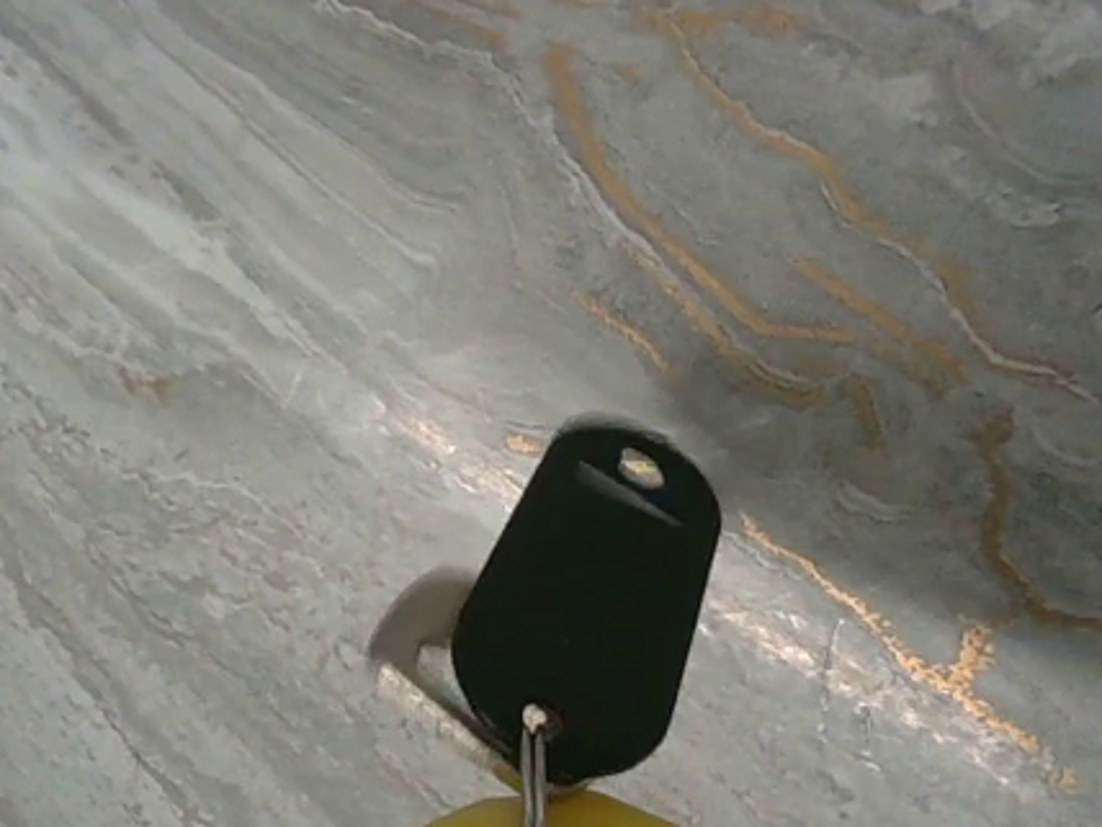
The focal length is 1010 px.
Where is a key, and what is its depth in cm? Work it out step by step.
Pixel: (578, 619)
Edge pixels: (481, 577), (695, 633)
Span in the image = √((695 - 481)² + (633 - 577)²) = 221 px
Real span ≈ 2.2 cm
Depth = focal length · real span / span in the image = 1010 · 2.2 / 221 = 10.1 cm
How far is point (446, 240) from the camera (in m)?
0.14
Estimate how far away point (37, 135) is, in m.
0.17
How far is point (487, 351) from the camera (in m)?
0.14
